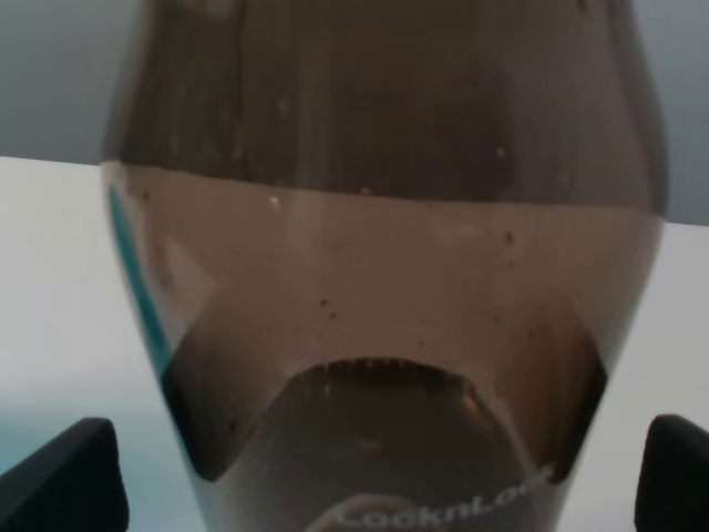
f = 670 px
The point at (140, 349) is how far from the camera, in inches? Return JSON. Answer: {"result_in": 11.6}
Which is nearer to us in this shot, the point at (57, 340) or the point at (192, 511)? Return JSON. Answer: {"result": "point at (192, 511)"}
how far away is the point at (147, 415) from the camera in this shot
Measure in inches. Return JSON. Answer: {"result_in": 10.6}
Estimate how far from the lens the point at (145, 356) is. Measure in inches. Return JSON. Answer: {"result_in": 11.5}
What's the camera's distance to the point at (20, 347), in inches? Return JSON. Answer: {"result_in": 11.6}
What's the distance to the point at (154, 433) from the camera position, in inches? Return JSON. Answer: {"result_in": 10.3}
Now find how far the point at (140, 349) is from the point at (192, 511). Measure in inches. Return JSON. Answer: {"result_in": 3.3}
